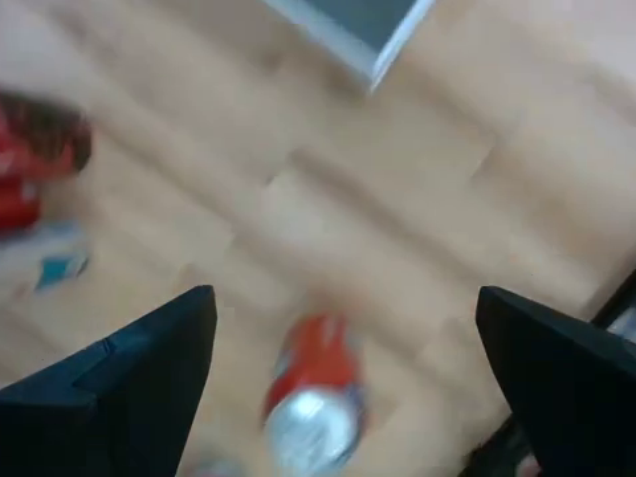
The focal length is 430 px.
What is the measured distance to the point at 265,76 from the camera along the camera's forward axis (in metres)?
0.335

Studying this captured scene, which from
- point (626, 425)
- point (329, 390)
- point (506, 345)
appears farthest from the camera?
point (329, 390)

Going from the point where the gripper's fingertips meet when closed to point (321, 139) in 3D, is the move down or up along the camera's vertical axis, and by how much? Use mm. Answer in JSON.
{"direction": "up", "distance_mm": 96}

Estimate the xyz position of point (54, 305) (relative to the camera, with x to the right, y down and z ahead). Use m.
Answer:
(-0.231, 0.059, 0.377)

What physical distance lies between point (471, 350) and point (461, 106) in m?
0.197

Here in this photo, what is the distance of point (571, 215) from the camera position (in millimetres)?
337

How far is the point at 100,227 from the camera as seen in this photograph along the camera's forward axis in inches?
14.32

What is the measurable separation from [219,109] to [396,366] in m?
0.257

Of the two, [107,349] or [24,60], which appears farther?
[24,60]

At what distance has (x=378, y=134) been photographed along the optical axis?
337 mm

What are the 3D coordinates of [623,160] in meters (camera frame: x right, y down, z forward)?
(0.234, -0.060, 0.328)

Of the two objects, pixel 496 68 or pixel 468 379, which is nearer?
pixel 496 68

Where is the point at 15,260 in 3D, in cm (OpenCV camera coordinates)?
(-20.0, 1.4, 28.3)

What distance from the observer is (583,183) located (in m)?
0.333

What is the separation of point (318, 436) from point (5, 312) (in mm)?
312

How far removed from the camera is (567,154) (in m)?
0.330

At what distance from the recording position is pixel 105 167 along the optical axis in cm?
35.5

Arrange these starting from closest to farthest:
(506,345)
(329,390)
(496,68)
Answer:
(506,345) → (329,390) → (496,68)

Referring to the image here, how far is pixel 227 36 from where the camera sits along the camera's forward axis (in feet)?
1.091

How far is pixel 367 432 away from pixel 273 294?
14.8 cm

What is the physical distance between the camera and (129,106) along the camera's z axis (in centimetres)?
34.6

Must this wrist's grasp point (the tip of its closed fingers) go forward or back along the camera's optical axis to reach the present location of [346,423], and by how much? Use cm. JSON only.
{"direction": "forward", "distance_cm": 13.6}

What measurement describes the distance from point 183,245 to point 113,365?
1.006ft

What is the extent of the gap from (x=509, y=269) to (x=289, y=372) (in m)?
0.198

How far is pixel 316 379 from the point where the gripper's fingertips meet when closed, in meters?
0.157

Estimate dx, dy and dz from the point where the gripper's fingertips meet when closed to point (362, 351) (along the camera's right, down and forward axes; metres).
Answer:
(0.027, 0.078, 0.257)

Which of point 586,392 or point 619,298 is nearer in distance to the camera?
point 586,392
